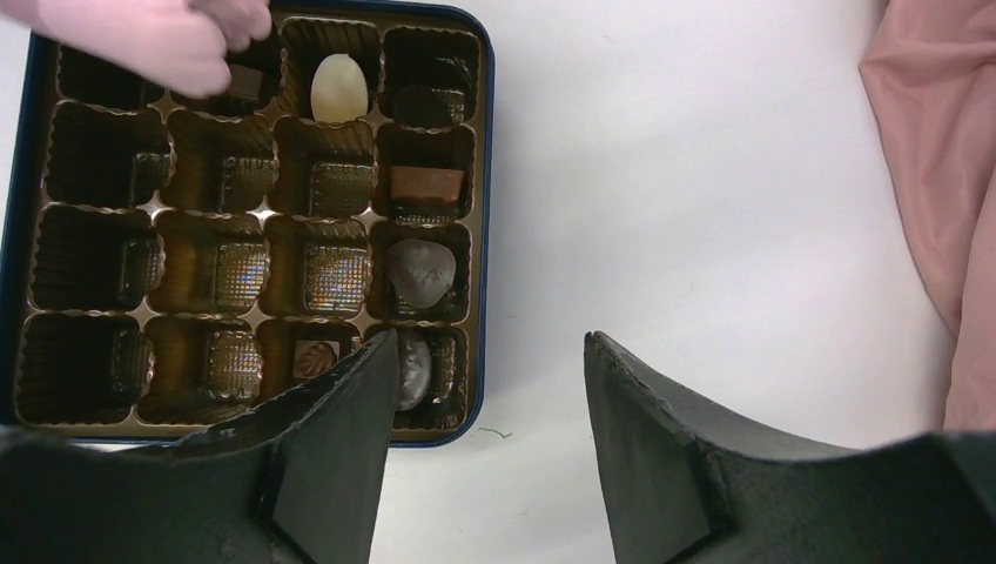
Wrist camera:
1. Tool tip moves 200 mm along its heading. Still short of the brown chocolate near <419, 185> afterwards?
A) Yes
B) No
B) No
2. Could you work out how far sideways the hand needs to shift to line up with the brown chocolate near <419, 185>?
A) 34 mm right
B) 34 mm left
B) 34 mm left
